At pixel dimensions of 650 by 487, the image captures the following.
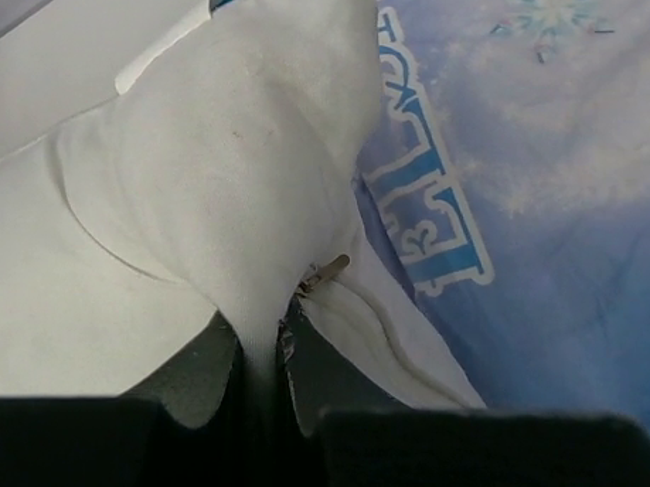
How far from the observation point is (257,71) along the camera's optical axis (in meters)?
0.149

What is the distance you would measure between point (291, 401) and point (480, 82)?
28.1 centimetres

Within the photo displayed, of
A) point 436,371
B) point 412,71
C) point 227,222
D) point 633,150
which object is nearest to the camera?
point 227,222

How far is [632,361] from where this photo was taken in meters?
0.267

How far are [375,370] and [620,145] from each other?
19.5 centimetres

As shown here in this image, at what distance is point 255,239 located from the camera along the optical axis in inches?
5.26

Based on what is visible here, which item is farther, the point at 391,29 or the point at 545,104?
the point at 391,29

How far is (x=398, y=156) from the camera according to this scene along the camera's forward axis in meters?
0.348

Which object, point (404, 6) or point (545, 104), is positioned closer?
point (545, 104)

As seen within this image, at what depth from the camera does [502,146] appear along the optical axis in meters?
0.302

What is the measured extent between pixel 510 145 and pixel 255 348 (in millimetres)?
237

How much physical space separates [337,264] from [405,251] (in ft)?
0.644

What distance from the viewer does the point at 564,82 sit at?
29.4 cm

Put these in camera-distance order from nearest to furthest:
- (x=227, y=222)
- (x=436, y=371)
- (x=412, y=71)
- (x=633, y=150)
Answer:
(x=227, y=222) → (x=436, y=371) → (x=633, y=150) → (x=412, y=71)

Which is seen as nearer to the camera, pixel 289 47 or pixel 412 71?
pixel 289 47

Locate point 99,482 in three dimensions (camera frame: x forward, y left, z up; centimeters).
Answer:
(3.1, 1.3, -1.3)

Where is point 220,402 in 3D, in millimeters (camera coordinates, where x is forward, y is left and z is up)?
(74, 14, -21)

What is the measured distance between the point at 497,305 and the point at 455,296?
0.081ft

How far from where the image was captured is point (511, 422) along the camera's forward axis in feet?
0.116

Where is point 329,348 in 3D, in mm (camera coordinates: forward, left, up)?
(99, -1, -18)

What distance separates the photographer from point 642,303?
262 mm

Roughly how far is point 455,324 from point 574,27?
0.563 ft

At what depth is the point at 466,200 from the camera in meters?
0.311
